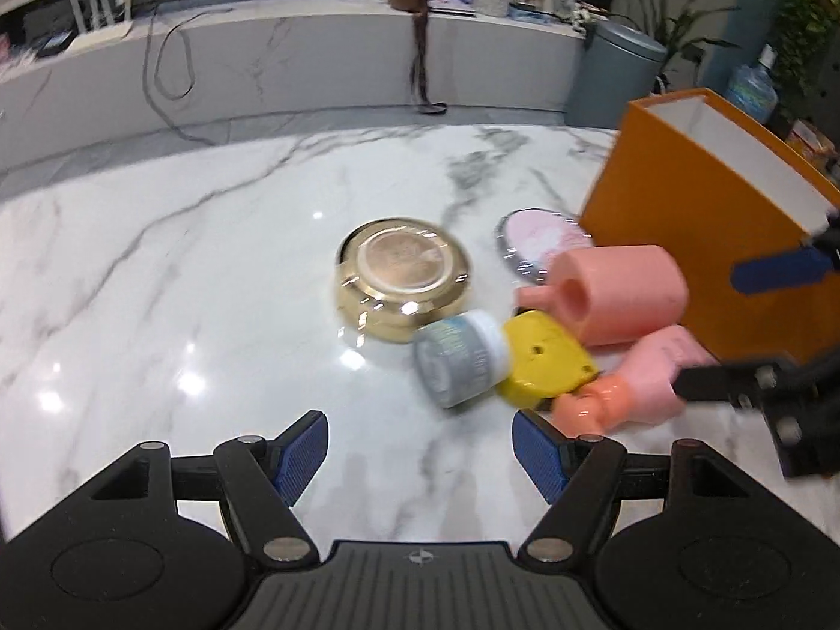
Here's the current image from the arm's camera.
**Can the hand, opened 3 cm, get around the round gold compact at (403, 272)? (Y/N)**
N

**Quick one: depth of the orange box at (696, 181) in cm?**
22.9 cm

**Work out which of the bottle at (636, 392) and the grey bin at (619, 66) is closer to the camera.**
the bottle

